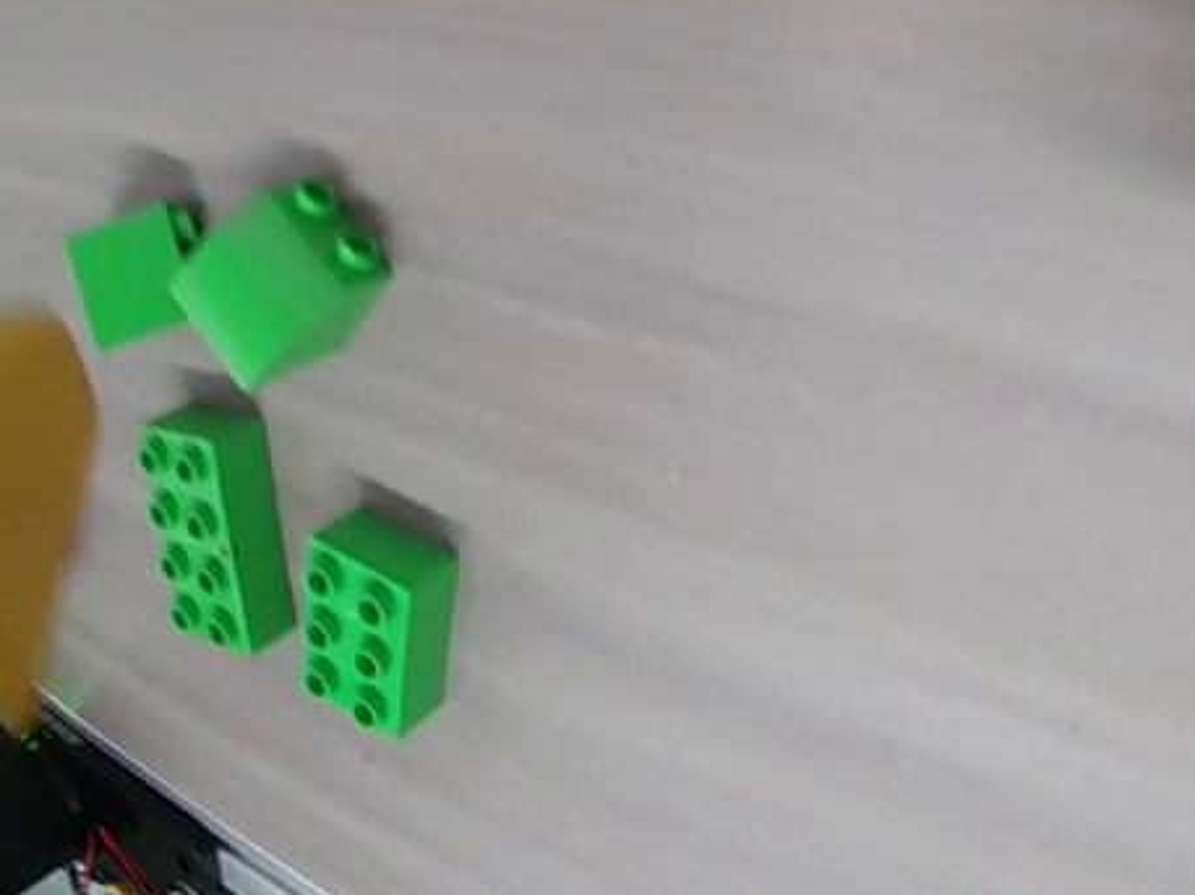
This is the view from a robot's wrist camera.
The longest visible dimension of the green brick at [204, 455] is 0.068 m.
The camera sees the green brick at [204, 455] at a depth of 0.268 m.
